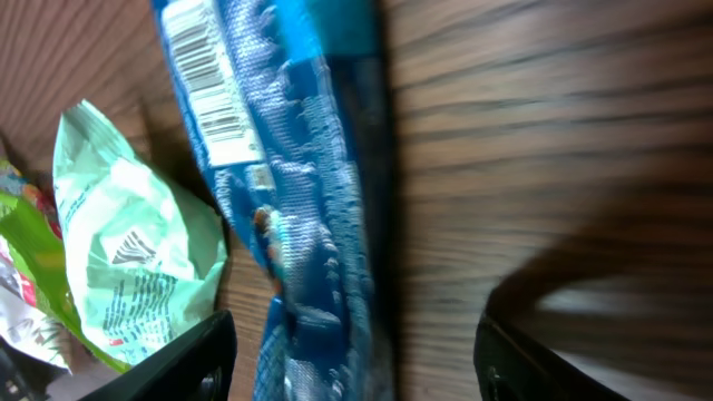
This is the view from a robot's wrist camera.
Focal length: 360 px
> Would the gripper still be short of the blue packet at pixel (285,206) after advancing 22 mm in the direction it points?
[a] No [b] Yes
a
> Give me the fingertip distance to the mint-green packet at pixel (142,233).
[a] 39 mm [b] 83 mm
b
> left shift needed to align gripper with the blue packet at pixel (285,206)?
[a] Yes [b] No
a
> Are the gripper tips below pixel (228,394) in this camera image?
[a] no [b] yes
a
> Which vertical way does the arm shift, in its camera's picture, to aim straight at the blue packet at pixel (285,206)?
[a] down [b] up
b
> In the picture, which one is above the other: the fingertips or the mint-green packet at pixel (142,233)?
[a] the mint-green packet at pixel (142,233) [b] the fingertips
a
